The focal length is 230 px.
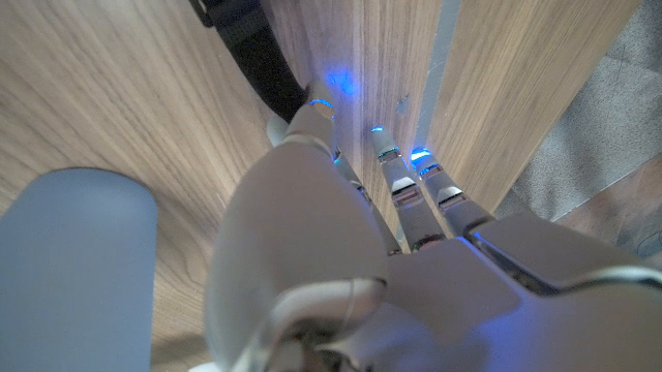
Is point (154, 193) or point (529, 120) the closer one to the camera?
point (154, 193)

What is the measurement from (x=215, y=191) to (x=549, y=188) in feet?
1.698

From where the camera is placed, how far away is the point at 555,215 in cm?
39.8

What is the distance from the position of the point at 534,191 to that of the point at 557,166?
2.05 inches

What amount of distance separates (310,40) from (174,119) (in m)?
0.102

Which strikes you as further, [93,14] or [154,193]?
[154,193]

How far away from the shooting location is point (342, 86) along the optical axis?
0.182 meters

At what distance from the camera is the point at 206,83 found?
5.72 inches

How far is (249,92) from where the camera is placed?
0.159m

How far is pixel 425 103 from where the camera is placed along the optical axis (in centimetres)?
22.7

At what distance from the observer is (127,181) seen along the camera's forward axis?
0.162 metres

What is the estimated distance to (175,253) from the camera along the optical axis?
23.0 cm

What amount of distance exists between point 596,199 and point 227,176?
0.513 m

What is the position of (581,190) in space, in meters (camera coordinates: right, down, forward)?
(0.393, -0.010, 0.361)

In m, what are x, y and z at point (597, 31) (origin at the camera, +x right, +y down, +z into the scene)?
(0.293, -0.169, 0.254)

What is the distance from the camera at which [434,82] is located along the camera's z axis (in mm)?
214

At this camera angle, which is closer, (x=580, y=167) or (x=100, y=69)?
(x=100, y=69)

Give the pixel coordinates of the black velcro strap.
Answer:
(253, 56)
